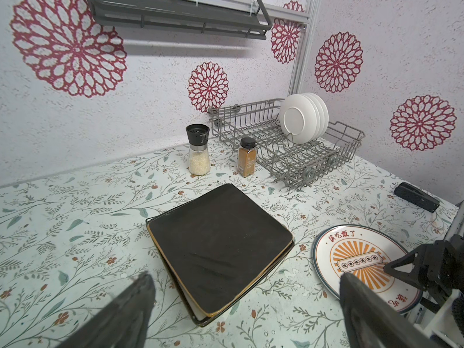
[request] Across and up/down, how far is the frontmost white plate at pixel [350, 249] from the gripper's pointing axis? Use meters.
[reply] Right: 0.220 metres / down: 0.236 metres
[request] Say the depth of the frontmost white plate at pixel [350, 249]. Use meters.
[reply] ~0.417 metres
